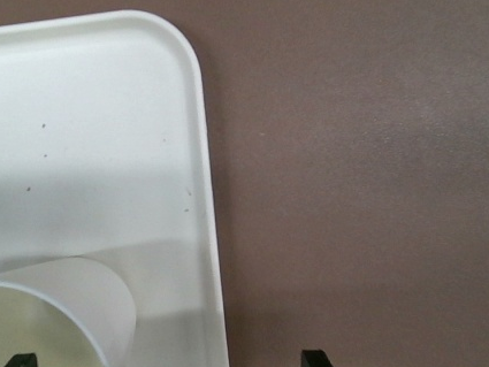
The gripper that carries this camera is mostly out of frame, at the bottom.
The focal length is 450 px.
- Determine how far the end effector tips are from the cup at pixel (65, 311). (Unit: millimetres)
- About 46 mm straight-line.
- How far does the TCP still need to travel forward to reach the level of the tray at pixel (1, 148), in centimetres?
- Close to 6.3 cm.
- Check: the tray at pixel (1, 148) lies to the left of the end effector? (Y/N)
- Y
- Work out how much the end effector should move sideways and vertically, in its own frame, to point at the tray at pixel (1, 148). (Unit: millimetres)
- It's 85 mm to the left and 77 mm up in the gripper's frame.
